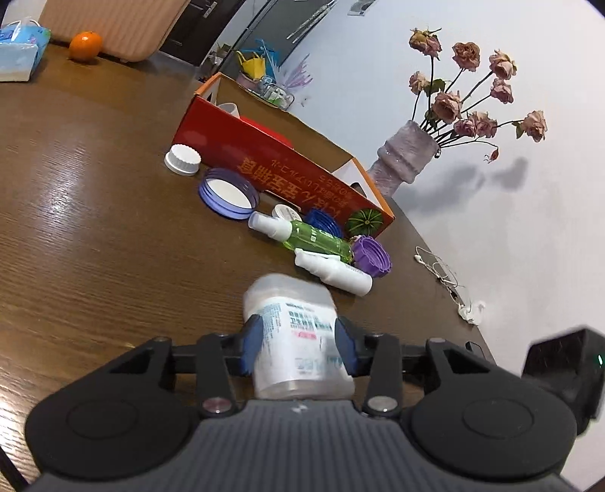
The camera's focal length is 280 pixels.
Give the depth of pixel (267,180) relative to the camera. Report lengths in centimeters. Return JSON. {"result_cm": 34.7}
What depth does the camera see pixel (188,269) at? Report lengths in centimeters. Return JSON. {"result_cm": 20.4}
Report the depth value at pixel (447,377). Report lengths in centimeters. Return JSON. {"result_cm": 6.8}
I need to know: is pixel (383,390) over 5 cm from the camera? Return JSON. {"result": true}
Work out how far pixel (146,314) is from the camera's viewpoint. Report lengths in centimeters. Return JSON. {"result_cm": 15.7}
